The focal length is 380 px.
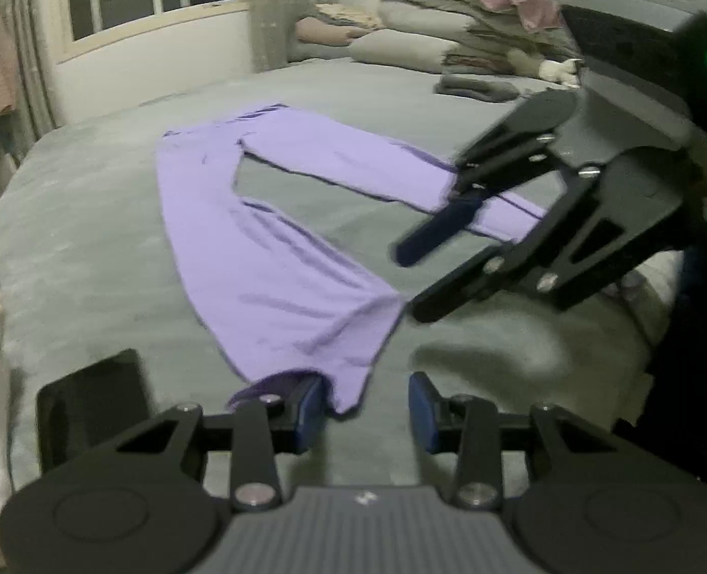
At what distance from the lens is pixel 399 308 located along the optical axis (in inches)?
9.34

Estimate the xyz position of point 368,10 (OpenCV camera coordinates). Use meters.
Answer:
(0.088, -1.982, 2.168)

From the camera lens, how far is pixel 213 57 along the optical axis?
2.209m

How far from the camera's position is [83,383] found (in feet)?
0.603

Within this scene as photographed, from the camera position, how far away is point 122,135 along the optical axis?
30.63 inches

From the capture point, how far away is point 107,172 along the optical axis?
1.765ft

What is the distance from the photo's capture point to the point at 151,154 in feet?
1.885

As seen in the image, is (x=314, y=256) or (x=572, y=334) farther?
(x=314, y=256)

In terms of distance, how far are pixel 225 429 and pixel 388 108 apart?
0.713 meters

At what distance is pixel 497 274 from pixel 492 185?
0.068m

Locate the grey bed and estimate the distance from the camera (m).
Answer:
[79, 248], 0.332 m

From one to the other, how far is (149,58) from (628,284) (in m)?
2.826

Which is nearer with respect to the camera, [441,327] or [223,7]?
[441,327]

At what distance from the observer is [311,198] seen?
0.368m

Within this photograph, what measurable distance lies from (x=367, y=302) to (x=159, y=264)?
0.186m

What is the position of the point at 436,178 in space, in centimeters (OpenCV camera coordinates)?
(8.9, -11.7, 38.9)

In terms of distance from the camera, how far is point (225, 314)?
9.36 inches

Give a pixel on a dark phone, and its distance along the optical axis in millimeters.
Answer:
(89, 400), 175 millimeters

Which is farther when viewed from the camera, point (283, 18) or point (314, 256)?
point (283, 18)
